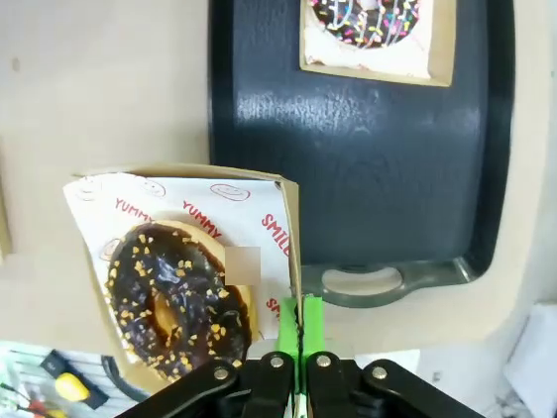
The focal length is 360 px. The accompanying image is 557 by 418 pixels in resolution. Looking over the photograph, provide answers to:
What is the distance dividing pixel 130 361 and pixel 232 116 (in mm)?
218

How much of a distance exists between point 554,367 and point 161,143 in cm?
189.0

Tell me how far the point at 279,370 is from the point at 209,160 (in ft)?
0.771

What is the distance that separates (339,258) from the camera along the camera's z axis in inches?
14.06

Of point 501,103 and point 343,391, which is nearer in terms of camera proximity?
point 343,391

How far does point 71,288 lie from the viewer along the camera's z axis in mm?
367

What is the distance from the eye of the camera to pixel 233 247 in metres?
0.157

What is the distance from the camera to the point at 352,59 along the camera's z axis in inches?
10.87

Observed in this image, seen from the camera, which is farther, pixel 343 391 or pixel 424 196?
pixel 424 196

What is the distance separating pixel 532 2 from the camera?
28.1cm

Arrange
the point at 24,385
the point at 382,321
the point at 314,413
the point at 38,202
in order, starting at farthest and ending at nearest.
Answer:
the point at 24,385 → the point at 382,321 → the point at 38,202 → the point at 314,413

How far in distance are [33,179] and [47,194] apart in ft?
0.080

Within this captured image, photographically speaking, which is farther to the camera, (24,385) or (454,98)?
(24,385)

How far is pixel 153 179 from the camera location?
15.5 cm

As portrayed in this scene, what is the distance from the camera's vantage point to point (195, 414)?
85mm

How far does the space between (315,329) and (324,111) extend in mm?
236

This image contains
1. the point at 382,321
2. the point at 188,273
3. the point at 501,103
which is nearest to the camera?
the point at 188,273

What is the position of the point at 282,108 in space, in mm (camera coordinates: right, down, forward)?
(4, -90, 312)

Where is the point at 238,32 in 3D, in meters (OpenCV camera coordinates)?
(-0.037, -0.157, 0.291)

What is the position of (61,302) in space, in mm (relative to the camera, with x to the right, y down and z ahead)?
(-265, 111, 373)

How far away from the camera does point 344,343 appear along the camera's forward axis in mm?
397

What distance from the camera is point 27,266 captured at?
358mm

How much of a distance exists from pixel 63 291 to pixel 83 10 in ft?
1.024
